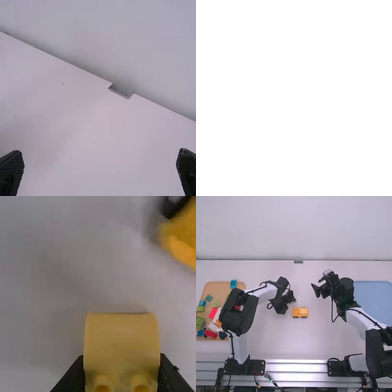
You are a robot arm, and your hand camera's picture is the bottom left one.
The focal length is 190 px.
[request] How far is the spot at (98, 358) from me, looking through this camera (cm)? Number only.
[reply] 7.2
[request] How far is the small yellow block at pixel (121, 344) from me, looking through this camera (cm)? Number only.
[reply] 7.3
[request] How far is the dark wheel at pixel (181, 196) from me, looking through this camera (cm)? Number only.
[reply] 5.9
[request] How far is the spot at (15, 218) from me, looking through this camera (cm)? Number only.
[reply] 7.5
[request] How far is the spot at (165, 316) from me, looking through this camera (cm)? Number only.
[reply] 9.0
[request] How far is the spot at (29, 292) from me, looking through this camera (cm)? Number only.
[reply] 8.5
